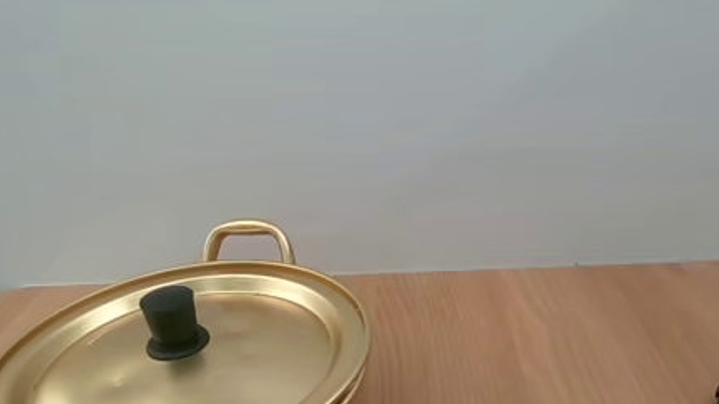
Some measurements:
The length of the black knob located at (176, 325) is what, in inches? Digits only.

1.2

What's the depth to the shallow gold pot located at (171, 381), in inches? Digits only.

10.4

Quick check: width of the black knob located at (176, 325), in inches? Digits only.

0.8

Depth estimate for the black knob located at (176, 325), please. Measure in inches. Digits only.

10.7

